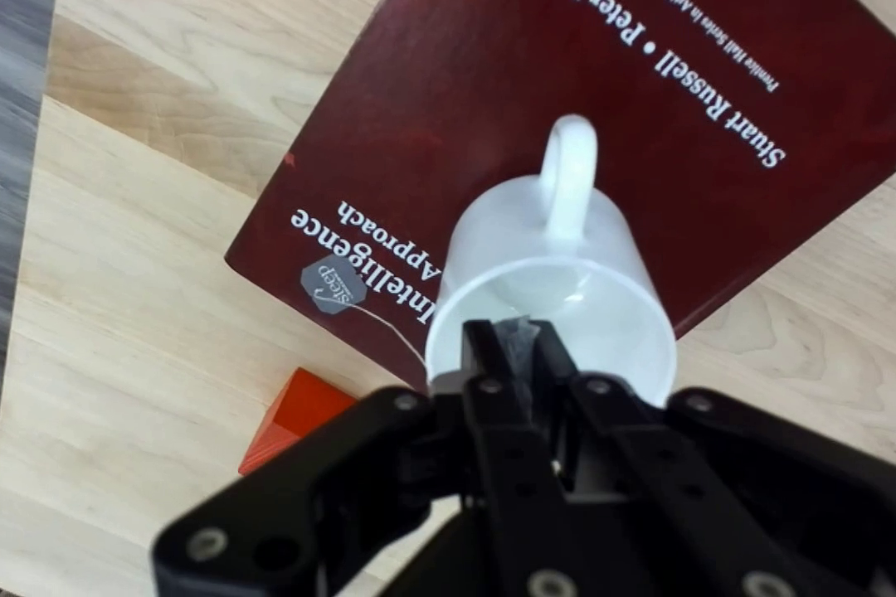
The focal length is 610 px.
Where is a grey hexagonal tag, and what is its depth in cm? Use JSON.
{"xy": [333, 284], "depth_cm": 29.4}
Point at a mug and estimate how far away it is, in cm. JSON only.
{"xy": [613, 322], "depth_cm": 23.2}
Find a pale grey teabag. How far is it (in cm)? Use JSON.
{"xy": [520, 351], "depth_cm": 16.4}
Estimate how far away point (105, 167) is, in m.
0.324
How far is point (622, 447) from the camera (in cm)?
10.1
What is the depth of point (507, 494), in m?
0.088
